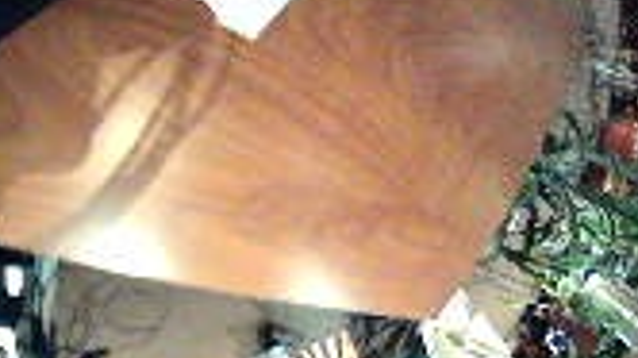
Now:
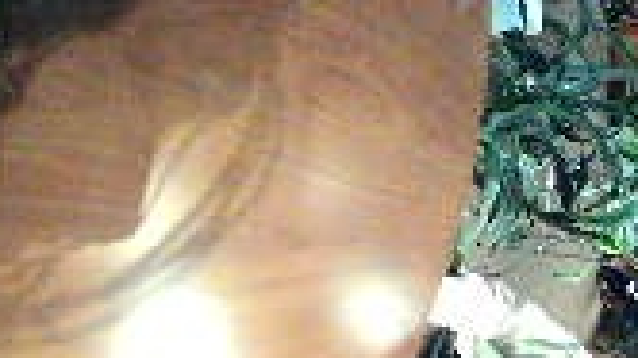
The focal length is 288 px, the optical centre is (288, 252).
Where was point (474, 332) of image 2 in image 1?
[436, 325]
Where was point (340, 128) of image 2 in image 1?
[477, 174]
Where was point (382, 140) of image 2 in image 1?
[486, 185]
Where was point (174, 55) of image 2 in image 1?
[449, 109]
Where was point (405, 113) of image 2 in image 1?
[498, 174]
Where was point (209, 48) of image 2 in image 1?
[460, 112]
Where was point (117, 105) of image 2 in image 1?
[421, 122]
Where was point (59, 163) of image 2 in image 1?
[385, 138]
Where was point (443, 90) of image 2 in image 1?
[514, 166]
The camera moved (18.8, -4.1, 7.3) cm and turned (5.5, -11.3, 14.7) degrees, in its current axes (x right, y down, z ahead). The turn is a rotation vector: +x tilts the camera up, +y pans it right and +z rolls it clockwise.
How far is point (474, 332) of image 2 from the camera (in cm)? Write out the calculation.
Same point in image 1: (436, 325)
Lens distortion: too large to triangulate
Depth by eye ≈ 54.6 cm
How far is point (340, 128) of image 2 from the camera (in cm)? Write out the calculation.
Same point in image 1: (477, 174)
Lens distortion: too large to triangulate
Depth by eye ≈ 15.4 cm
